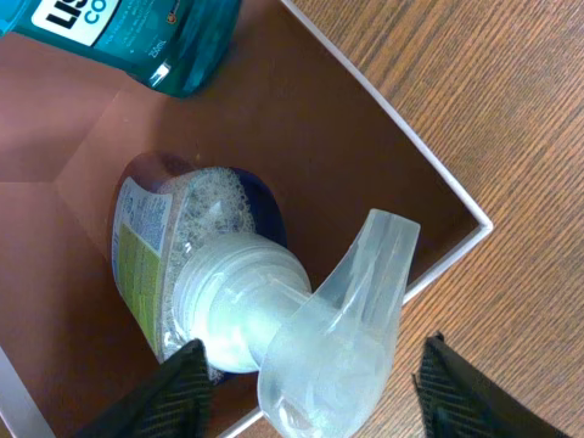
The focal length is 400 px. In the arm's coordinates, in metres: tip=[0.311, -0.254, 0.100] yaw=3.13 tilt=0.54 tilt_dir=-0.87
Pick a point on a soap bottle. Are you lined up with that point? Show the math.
Soap bottle: pixel (225, 296)
Where the gripper would land: (313, 359)
Offset right in the image ≈ -0.029 m
Offset up in the image ≈ 0.012 m
Image right, in the arm's axes = (cos(yaw), sin(yaw)) = (cos(3.13), sin(3.13)) = (-1.000, 0.012)
Image up, in the arm's axes = (-sin(yaw), cos(yaw)) = (-0.012, -1.000)
Move = offset right × image right + offset up × image up = -0.029 × (-1.000, 0.012) + 0.012 × (-0.012, -1.000) = (0.029, -0.012) m
New position = tip + move = (0.311, -0.254) + (0.029, -0.012) = (0.340, -0.266) m
Distance to move = √(0.029² + (-0.012)²) = 0.031 m
Lined up (within 0.02 m)? 0.031 ≥ 0.02, so no
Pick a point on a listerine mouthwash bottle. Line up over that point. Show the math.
Listerine mouthwash bottle: pixel (161, 38)
Where the gripper would land: (313, 359)
Offset right in the image ≈ -0.096 m
Offset up in the image ≈ 0.109 m
Image right, in the arm's axes = (cos(yaw), sin(yaw)) = (cos(3.13), sin(3.13)) = (-1.000, 0.012)
Image up, in the arm's axes = (-sin(yaw), cos(yaw)) = (-0.012, -1.000)
Move = offset right × image right + offset up × image up = -0.096 × (-1.000, 0.012) + 0.109 × (-0.012, -1.000) = (0.095, -0.110) m
New position = tip + move = (0.311, -0.254) + (0.095, -0.110) = (0.406, -0.364) m
Distance to move = √(0.095² + (-0.110)²) = 0.145 m
Lined up before the move (within 0.02 m)? 0.145 ≥ 0.02, so no
